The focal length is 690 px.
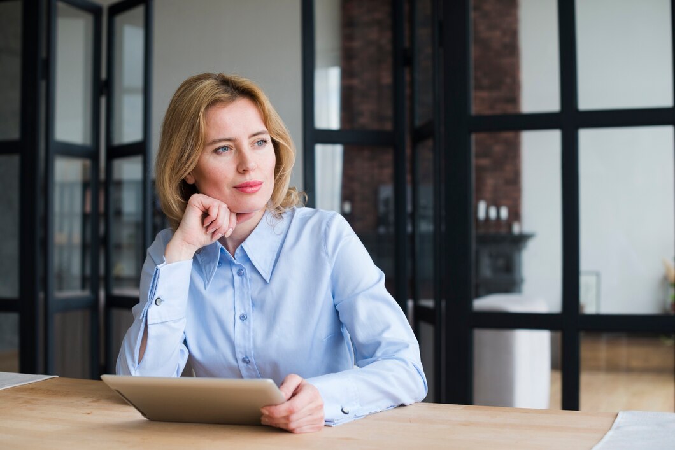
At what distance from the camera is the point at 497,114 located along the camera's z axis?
103 inches

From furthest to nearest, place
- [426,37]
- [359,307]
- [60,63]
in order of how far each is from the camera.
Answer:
[60,63] > [426,37] > [359,307]

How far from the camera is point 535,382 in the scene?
2.81 meters

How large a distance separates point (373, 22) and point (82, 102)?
1.77m

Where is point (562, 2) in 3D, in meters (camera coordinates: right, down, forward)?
(0.84, -0.83, 2.58)

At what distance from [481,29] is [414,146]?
618 millimetres

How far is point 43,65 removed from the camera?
12.2 ft

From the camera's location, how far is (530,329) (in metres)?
2.61

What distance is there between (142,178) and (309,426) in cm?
288

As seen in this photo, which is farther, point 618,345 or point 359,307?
point 618,345

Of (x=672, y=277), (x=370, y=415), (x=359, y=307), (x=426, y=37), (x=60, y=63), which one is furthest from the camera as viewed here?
(x=60, y=63)

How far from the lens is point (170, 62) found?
156 inches

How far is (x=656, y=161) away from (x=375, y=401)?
1.76m

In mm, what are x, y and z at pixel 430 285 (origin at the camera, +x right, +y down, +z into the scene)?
(404, 262, 2994)

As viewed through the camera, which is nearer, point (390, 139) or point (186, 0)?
point (390, 139)

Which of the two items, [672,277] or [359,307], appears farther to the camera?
[672,277]

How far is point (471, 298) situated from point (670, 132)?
94 cm

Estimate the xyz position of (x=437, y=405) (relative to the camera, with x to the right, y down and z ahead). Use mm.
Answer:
(180, 324, 1241)

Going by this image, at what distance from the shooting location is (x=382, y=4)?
315 cm

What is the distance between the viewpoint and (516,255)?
2.65 metres

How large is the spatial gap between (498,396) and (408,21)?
1697 mm

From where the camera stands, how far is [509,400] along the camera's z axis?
2.89m

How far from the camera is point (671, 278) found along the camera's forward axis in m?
2.47
